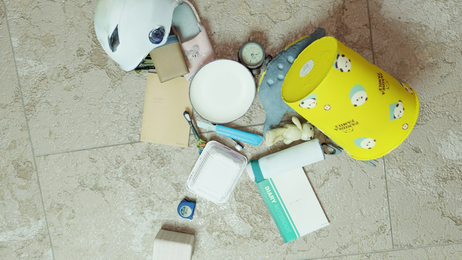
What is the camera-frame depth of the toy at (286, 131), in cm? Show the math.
Opposite edges: (265, 136), (313, 126)
Actual size across the line of sight ≈ 14.0 cm
Size in pixels = √((313 - 265)² + (136 - 126)²) = 49 px
Focal length ≈ 330 px
Distance = focal length × actual size / size in pixels = 330 × 14.0 / 49 = 94.3 cm
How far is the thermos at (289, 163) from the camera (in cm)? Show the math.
Opposite edges: (247, 173), (322, 148)
Actual size across the line of sight ≈ 22.9 cm
Size in pixels = √((322 - 247)² + (173 - 148)²) = 79 px
Distance = focal length × actual size / size in pixels = 330 × 22.9 / 79 = 95.7 cm
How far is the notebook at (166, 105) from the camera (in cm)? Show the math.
Opposite edges: (179, 76), (172, 145)
Actual size across the line of sight ≈ 20.9 cm
Size in pixels = √((179 - 172)² + (145 - 76)²) = 69 px
Distance = focal length × actual size / size in pixels = 330 × 20.9 / 69 = 100.0 cm
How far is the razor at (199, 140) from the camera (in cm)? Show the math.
Opposite edges: (185, 110), (201, 152)
Actual size across the line of sight ≈ 13.4 cm
Size in pixels = √((201 - 185)² + (152 - 110)²) = 45 px
Distance = focal length × actual size / size in pixels = 330 × 13.4 / 45 = 98.3 cm
